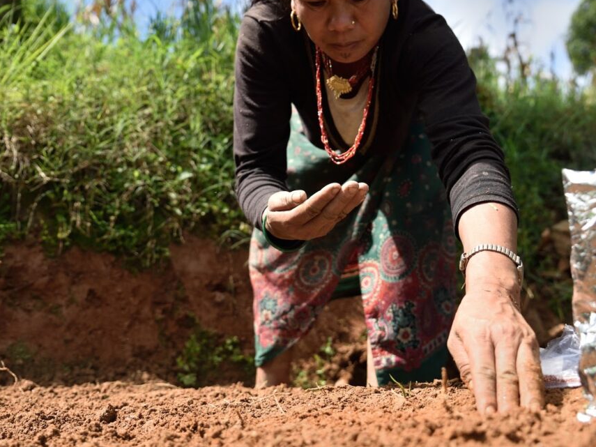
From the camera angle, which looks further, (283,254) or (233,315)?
(233,315)

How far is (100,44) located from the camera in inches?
140

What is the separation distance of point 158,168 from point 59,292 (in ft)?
2.15

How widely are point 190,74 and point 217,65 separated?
15 cm

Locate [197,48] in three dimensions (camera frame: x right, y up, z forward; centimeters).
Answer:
(-53, 93, 351)

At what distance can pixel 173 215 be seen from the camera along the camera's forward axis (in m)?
2.95

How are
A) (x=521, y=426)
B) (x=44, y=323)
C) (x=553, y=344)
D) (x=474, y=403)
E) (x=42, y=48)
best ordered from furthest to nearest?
(x=42, y=48) → (x=44, y=323) → (x=553, y=344) → (x=474, y=403) → (x=521, y=426)

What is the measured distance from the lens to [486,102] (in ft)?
12.0

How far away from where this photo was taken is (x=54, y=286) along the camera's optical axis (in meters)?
2.82

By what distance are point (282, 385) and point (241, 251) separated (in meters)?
1.17

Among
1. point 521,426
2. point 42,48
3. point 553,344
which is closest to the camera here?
point 521,426

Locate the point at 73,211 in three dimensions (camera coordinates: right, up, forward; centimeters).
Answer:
(-93, 5, 283)

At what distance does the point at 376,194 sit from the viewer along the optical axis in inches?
90.3

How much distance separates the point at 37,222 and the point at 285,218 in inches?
60.4

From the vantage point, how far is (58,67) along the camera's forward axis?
3.30 meters

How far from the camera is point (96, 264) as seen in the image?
2.89m

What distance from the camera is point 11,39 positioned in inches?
133

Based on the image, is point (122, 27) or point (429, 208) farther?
point (122, 27)

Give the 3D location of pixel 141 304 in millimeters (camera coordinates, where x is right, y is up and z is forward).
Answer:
(-671, -345, 2937)

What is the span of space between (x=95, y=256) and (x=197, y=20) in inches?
63.7

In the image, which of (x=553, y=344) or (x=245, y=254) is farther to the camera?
(x=245, y=254)

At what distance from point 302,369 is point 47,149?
1.43m

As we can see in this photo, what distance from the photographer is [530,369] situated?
4.17 ft
